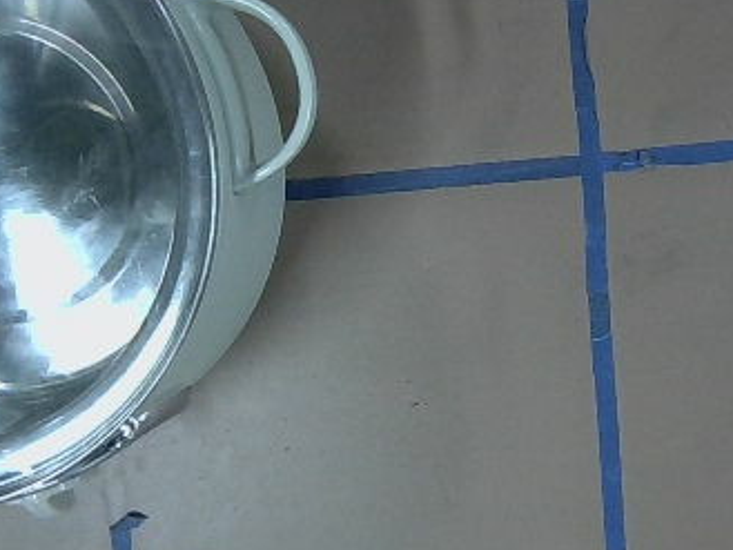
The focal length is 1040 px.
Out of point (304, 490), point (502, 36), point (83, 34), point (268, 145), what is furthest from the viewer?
point (304, 490)

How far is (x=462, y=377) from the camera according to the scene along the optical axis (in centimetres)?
50.2

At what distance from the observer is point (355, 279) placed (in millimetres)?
501

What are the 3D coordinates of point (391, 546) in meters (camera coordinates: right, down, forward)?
(0.012, 0.135, 0.517)

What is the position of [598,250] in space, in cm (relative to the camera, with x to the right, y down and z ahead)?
(11.0, -1.2, 48.7)

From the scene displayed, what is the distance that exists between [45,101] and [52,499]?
201 millimetres

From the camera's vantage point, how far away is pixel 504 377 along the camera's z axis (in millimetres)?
500

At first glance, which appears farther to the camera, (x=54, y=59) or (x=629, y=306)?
(x=629, y=306)

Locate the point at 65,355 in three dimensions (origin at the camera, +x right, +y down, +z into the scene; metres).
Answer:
(-0.126, 0.034, 0.450)

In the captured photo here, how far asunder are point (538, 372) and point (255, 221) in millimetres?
168

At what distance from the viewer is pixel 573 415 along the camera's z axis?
1.636 ft

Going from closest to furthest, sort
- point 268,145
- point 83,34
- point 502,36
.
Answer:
point 268,145
point 83,34
point 502,36

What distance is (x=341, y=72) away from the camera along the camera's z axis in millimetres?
489

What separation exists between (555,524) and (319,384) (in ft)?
0.445

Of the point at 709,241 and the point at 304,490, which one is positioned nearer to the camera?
the point at 709,241

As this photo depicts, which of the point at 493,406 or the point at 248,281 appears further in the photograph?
the point at 493,406

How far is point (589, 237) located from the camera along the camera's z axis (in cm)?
48.7

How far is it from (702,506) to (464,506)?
0.385ft

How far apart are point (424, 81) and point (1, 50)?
0.186 meters

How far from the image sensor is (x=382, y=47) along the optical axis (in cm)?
48.5

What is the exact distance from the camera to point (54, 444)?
39.0 centimetres

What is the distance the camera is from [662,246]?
1.588ft

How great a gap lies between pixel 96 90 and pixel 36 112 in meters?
0.030
